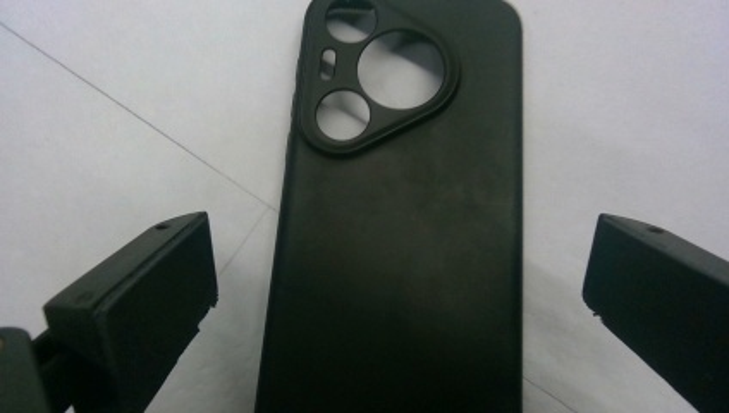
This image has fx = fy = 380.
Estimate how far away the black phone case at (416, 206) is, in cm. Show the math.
Real size ~ 7.7 cm
Edges: (281, 206), (521, 206)
Size in pixels = 521 - 281 = 240 px
Distance = focal length * real size / size in pixels = 380 * 7.7 / 240 = 12.2 cm
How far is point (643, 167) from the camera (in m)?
0.128
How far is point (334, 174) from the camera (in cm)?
12.0
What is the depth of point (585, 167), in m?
0.129
